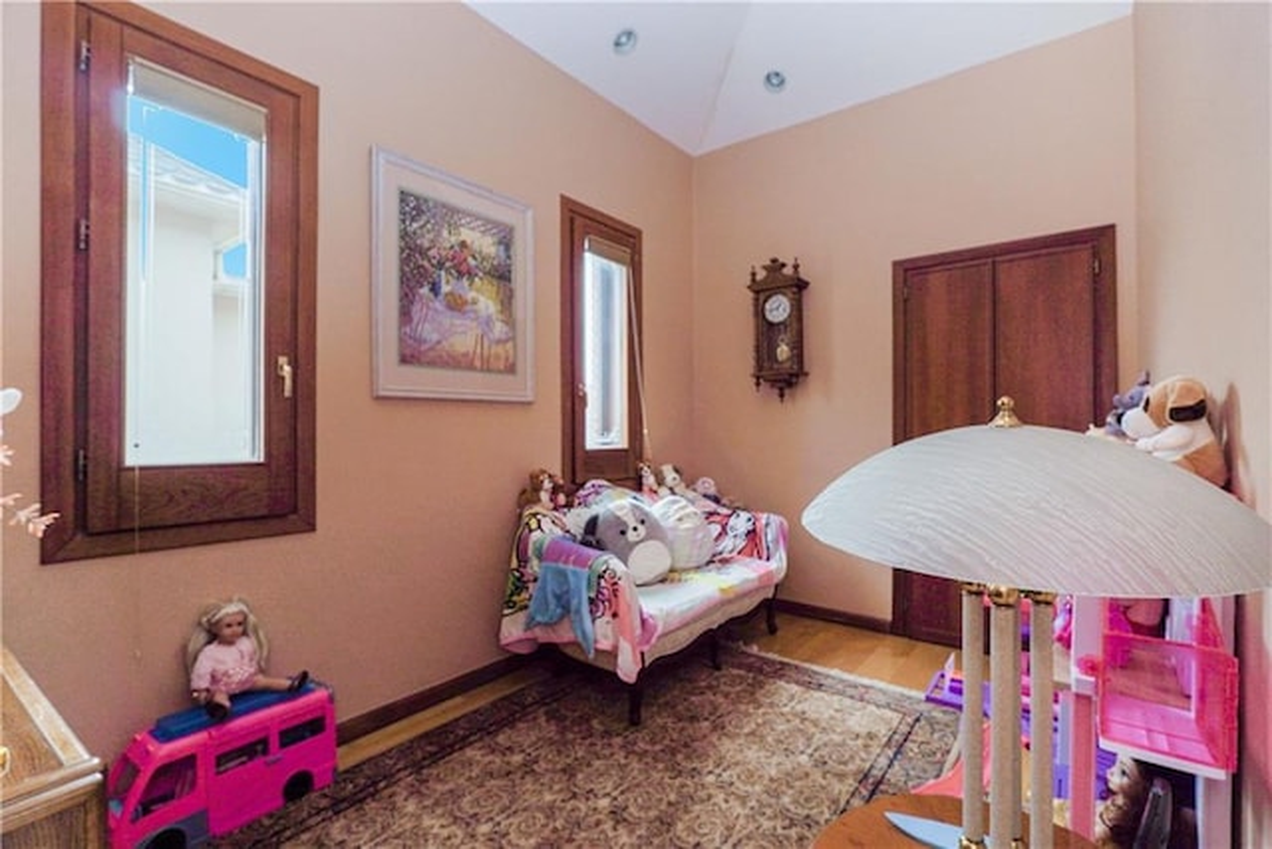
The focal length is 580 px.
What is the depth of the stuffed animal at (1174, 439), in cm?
127.5
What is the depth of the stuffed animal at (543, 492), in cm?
270.3
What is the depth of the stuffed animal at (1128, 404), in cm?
191.3
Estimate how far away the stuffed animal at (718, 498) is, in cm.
348.0
